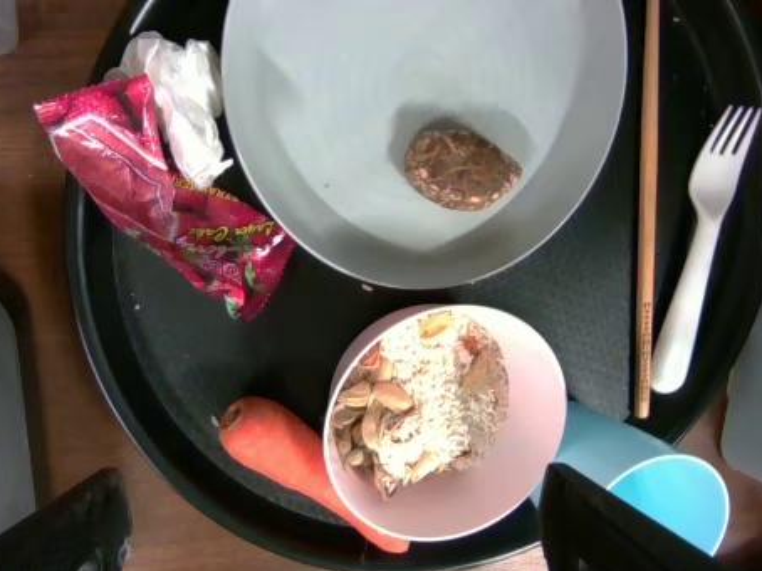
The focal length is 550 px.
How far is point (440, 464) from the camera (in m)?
0.279
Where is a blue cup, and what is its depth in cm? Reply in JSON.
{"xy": [670, 486], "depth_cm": 27.1}
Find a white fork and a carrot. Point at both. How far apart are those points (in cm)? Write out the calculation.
White fork: at (719, 165), depth ≈ 29.0 cm
Carrot: at (267, 439), depth ≈ 25.1 cm
Offset in the image plane ≈ 27.3 cm
Depth offset = 29.0 - 25.1 = 3.9 cm
Straight-line distance = sqrt(offset in the image plane^2 + depth offset^2) = sqrt(27.3^2 + 3.9^2) = 27.6 cm
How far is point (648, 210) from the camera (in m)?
0.291
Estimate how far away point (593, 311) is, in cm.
30.7
